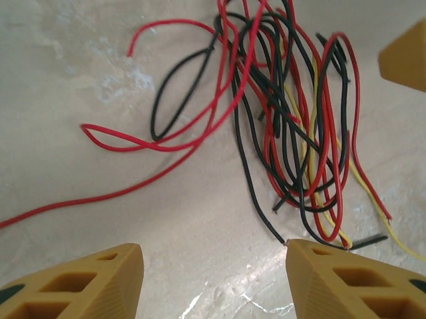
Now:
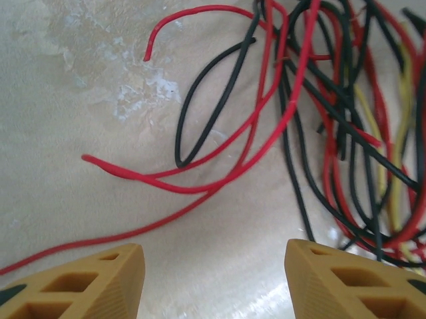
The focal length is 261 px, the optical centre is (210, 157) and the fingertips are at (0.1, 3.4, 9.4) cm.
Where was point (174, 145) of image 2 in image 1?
[149, 125]
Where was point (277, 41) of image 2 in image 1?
[231, 50]
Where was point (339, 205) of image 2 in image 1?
[275, 171]
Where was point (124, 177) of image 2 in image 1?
[108, 149]
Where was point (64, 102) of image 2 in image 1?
[55, 86]
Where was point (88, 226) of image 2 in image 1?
[74, 189]
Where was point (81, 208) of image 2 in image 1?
[68, 174]
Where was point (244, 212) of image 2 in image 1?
[204, 179]
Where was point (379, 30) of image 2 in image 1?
[300, 49]
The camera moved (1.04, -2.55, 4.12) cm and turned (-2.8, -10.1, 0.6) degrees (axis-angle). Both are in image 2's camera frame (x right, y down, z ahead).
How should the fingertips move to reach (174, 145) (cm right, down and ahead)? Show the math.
In image 1: (149, 125)
Lens distortion: small
Corrected for the turn = (149, 125) rotated by (2.8, 10.1, -0.6) degrees = (195, 113)
Disparity in y = 113 - 145 = -32 px
Pixels from centre = 113 - 157 = -44 px
Depth = (focal length · move down - pixels from centre · move ahead) / disparity = (261 · (-2.55) - (-44) · 4.12) / (-32) = (-665.55 - (-181.28)) / (-32) = -484.27 / (-32) = 15.1 cm
Right of the camera = (x - centre x) · depth / focal length = (174 - 210) · 15.1 / 261 = -2.1 cm
Down from the camera = (y - centre y) · depth / focal length = (145 - 157) · 15.1 / 261 = -0.7 cm
From the fingertips = (right, down, depth) - fingertips = (-2.1, -0.7, 15.1) - (0.1, 3.4, 9.4) = (-2.2, -4.1, 5.7) cm
If I closed now, would that point be between the fingertips? no
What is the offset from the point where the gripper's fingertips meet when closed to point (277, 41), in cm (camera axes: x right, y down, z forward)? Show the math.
In image 1: (231, 50)
Lens distortion: small
Corrected for the turn = (231, 50) rotated by (2.8, 10.1, -0.6) degrees = (278, 31)
Disparity in y = 31 - 41 = -10 px
Pixels from centre = 31 - 157 = -126 px
Depth = (focal length · move down - pixels from centre · move ahead) / disparity = (261 · (-2.55) - (-126) · 4.12) / (-10) = (-665.55 - (-519.12)) / (-10) = -146.43 / (-10) = 14.6 cm
Right of the camera = (x - centre x) · depth / focal length = (277 - 210) · 14.6 / 261 = 3.7 cm
Down from the camera = (y - centre y) · depth / focal length = (41 - 157) · 14.6 / 261 = -6.5 cm
From the fingertips = (right, down, depth) - fingertips = (3.7, -6.5, 14.6) - (0.1, 3.4, 9.4) = (3.6, -9.9, 5.2) cm
If I closed now, would that point be between the fingertips? no
